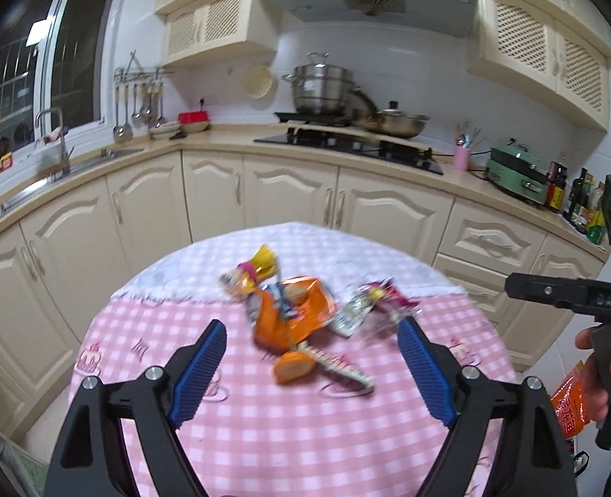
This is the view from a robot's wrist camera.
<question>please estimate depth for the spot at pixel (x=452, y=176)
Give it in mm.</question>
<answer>775 mm</answer>
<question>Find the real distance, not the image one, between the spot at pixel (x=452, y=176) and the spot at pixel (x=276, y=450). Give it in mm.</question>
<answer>943 mm</answer>
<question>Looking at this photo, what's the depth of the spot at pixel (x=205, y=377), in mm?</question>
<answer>84 mm</answer>
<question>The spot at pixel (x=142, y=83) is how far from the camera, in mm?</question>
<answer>1121 mm</answer>
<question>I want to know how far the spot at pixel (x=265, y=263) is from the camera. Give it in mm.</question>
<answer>349 mm</answer>
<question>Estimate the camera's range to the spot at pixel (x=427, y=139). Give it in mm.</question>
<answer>1100 mm</answer>
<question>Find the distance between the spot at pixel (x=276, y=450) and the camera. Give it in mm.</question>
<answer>160 mm</answer>
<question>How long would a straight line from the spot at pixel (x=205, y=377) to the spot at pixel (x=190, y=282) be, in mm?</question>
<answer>281 mm</answer>
